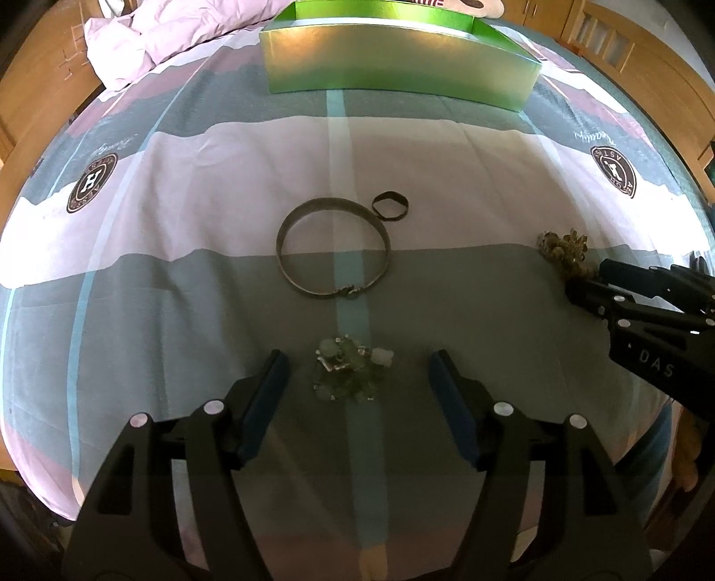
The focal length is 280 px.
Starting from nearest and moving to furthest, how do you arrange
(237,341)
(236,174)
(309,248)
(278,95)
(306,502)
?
(306,502)
(237,341)
(309,248)
(236,174)
(278,95)

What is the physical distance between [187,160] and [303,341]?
172 mm

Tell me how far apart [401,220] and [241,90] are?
0.232m

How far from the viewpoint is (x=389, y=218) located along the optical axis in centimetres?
15.4

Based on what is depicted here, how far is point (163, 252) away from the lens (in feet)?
0.454

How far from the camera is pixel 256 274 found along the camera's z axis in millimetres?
137

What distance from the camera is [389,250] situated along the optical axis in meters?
0.145

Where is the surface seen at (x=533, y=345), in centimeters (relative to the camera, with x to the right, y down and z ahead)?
(9.8, 3.4, 12.7)

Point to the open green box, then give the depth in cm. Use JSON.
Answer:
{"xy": [397, 62], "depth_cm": 18.9}

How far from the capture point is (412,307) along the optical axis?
13.4cm

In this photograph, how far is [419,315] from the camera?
0.436 feet

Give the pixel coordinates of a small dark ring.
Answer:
[389,218]

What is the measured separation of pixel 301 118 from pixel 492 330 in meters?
0.208

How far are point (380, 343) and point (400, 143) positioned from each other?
0.146 m

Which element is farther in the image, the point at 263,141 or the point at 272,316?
the point at 263,141

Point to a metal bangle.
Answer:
(281, 243)

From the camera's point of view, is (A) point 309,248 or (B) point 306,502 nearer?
(B) point 306,502

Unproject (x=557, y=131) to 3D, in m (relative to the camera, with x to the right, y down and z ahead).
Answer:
(0.237, -0.181, 0.223)

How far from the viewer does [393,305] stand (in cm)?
13.4

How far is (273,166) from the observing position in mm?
169
